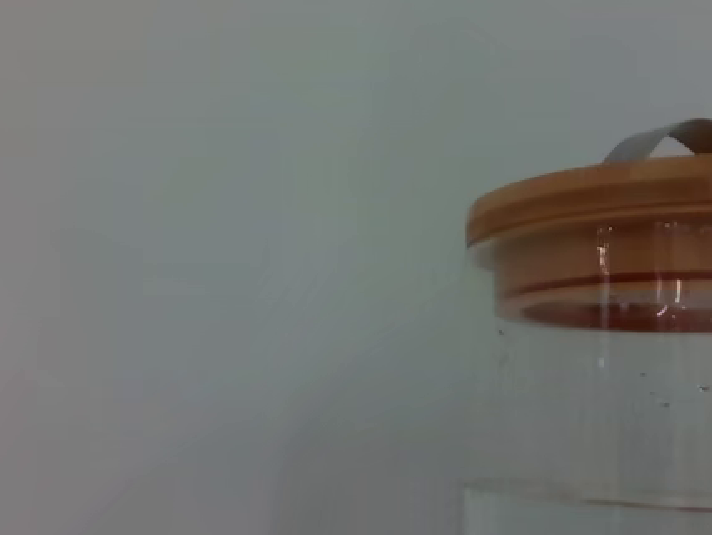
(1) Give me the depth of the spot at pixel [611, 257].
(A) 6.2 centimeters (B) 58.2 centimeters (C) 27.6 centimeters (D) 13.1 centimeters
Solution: C
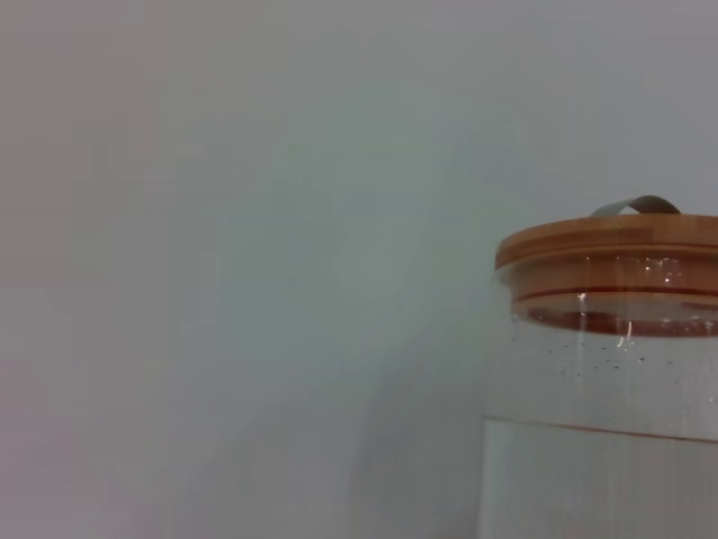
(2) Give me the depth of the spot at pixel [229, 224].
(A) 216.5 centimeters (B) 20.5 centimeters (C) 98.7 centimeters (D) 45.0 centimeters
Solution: D
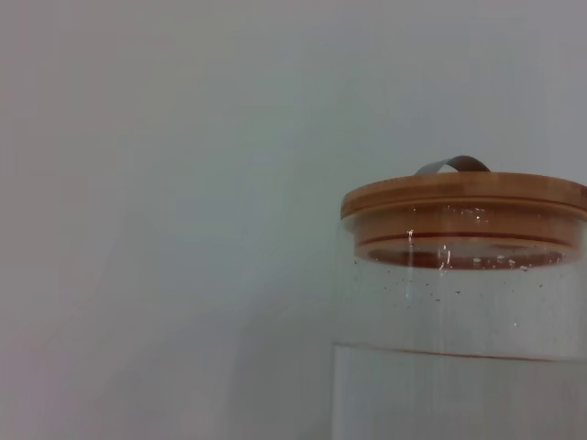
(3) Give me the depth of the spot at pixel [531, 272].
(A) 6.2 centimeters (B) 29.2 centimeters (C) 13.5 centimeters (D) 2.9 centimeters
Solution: B
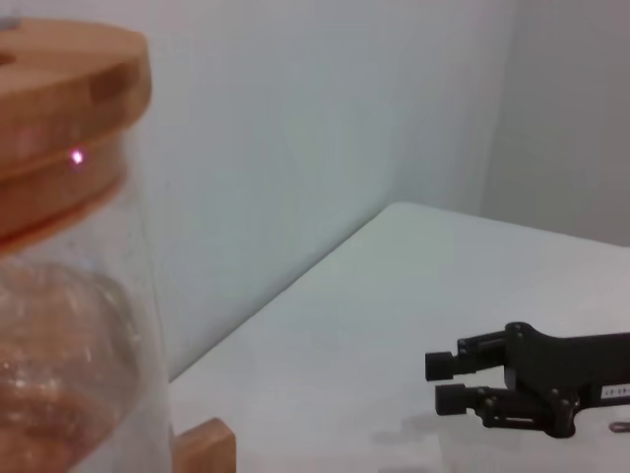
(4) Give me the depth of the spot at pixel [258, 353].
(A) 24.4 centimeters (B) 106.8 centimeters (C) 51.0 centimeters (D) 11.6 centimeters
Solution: C
